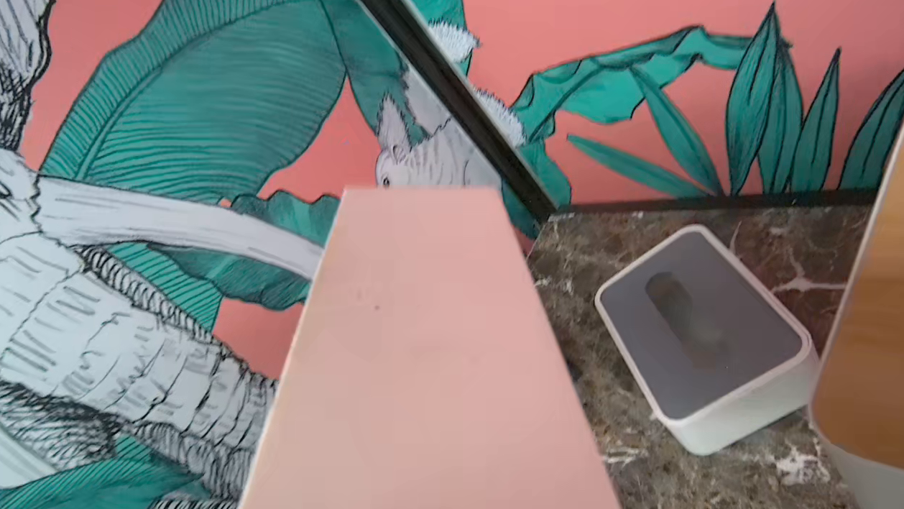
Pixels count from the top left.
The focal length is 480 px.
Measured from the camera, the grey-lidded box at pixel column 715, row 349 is 16 inches away.
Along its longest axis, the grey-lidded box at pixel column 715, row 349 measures 7 inches.
